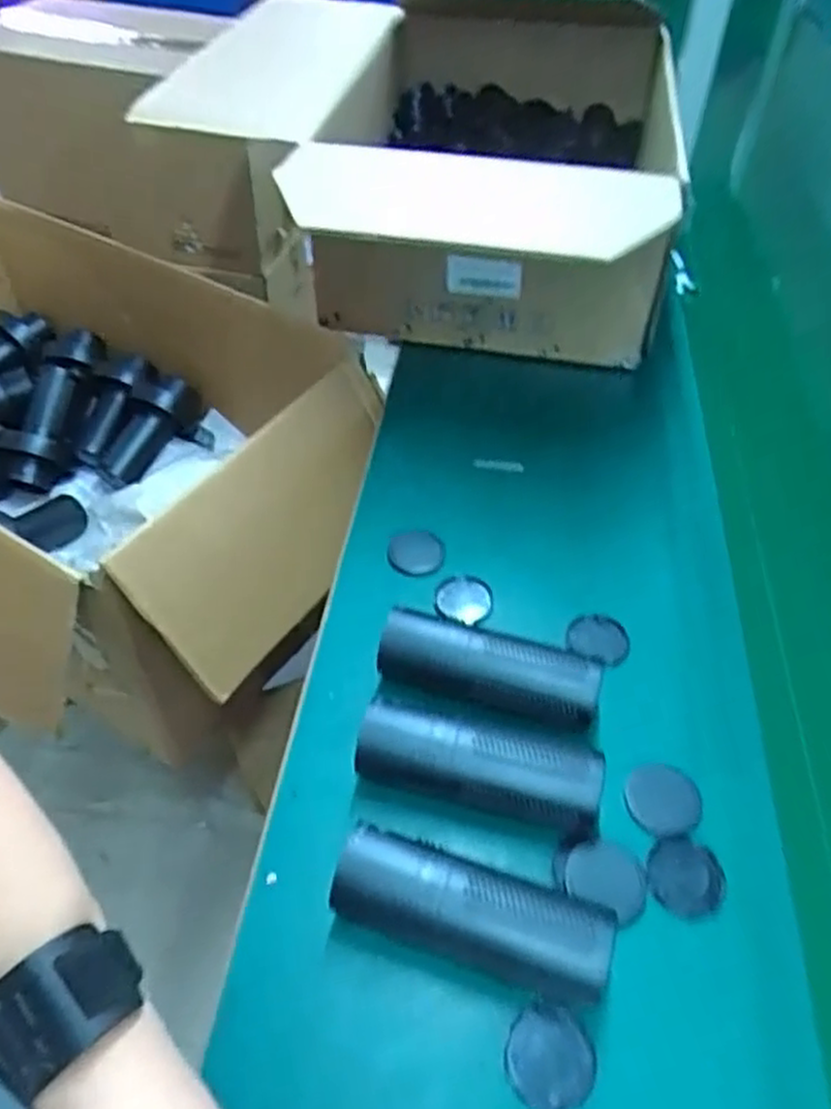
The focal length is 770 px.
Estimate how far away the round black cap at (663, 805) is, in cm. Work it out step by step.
Edge pixels: (624, 801), (702, 801)
True size: about 5.3 cm
Size in pixels = 702 - 624 = 78 px
Distance from the camera = focal length * true size / size in pixels = 770 * 5.3 / 78 = 52.3 cm
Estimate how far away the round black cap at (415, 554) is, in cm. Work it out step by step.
Edge pixels: (387, 552), (445, 552)
True size: about 5.3 cm
Size in pixels = 445 - 387 = 58 px
Distance from the camera = focal length * true size / size in pixels = 770 * 5.3 / 58 = 70.4 cm
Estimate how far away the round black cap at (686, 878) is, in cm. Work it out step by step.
Edge pixels: (686, 836), (686, 920)
True size: about 5.5 cm
Size in pixels = 920 - 836 = 84 px
Distance from the camera = focal length * true size / size in pixels = 770 * 5.5 / 84 = 50.4 cm
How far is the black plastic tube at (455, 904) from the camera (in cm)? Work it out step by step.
Edge pixels: (337, 866), (610, 963)
True size: about 17.4 cm
Size in pixels = sqrt((610 - 337)^2 + (963 - 866)^2) = 290 px
Distance from the camera = focal length * true size / size in pixels = 770 * 17.4 / 290 = 46.2 cm
